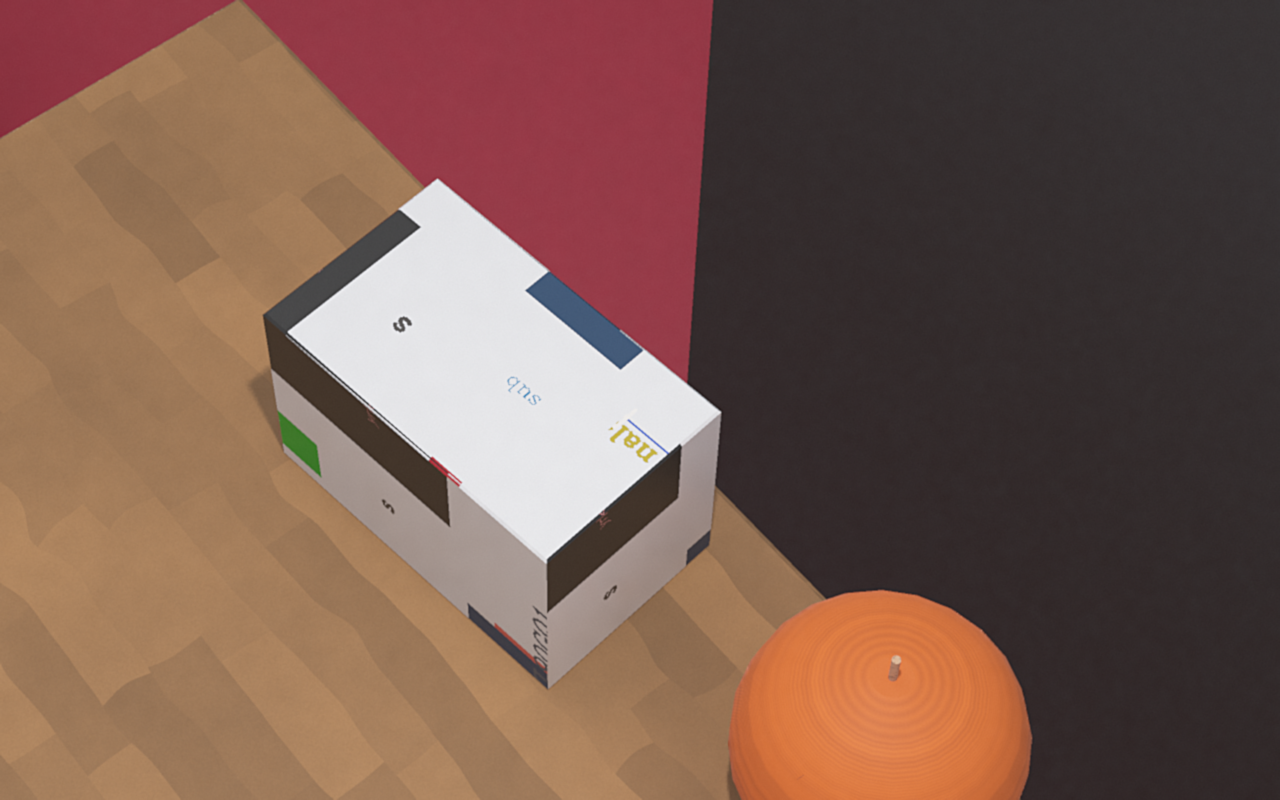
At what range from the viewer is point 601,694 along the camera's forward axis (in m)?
0.83

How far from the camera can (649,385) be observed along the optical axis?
0.80 metres

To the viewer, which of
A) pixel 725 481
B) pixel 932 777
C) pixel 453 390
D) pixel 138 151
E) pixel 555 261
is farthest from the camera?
pixel 555 261

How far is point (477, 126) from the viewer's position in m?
1.88

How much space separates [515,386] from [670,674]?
0.338 feet

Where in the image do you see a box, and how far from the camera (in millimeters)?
[494,429], 792 millimeters

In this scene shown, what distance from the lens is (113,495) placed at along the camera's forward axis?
86.7cm

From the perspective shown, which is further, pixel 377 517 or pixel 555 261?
pixel 555 261

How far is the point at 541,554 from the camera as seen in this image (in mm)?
771

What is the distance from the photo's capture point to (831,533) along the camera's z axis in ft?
4.69

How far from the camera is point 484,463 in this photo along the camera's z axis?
78.6 cm

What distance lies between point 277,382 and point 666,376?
0.12 meters

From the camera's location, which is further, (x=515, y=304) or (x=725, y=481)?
(x=725, y=481)

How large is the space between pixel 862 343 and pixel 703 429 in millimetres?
497

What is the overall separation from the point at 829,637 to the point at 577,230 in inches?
42.96

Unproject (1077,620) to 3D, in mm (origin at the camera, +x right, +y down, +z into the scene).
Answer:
(195, 98, 1266)

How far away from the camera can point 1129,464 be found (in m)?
1.15

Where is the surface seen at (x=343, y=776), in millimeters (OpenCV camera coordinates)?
(-86, 109, 818)
